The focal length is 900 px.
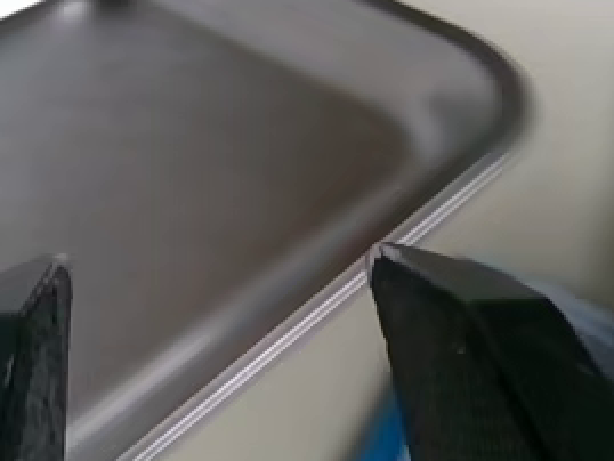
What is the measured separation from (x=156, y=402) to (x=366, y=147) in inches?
4.45

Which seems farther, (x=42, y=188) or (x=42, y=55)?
(x=42, y=55)

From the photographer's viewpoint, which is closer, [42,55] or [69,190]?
[69,190]

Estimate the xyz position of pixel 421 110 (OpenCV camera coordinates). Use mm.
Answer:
(34, -37, 286)

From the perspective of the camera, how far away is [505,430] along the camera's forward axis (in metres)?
0.073

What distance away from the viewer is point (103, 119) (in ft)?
0.944

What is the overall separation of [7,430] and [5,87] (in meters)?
0.259

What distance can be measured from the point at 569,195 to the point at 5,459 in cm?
22.3

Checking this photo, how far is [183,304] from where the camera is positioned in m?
0.225

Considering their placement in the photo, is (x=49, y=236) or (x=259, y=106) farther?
(x=259, y=106)

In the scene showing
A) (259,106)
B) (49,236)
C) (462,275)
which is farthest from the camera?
(259,106)

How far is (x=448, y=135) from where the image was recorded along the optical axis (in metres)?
0.274

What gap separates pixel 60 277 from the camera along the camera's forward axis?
0.089 m

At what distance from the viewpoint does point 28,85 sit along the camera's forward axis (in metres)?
0.301

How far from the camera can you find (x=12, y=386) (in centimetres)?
6.6

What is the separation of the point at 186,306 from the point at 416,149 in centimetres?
9.1

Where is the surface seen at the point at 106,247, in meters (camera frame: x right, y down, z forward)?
(-0.055, 0.005, 0.241)

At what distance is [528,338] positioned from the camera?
0.254 feet

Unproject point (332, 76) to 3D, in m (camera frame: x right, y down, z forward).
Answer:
(0.008, -0.052, 0.308)

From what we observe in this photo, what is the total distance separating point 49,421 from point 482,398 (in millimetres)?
37

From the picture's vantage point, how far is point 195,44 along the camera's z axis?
1.064 ft

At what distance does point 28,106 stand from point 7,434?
0.809 ft

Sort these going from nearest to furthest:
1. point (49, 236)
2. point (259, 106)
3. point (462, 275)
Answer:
1. point (462, 275)
2. point (49, 236)
3. point (259, 106)
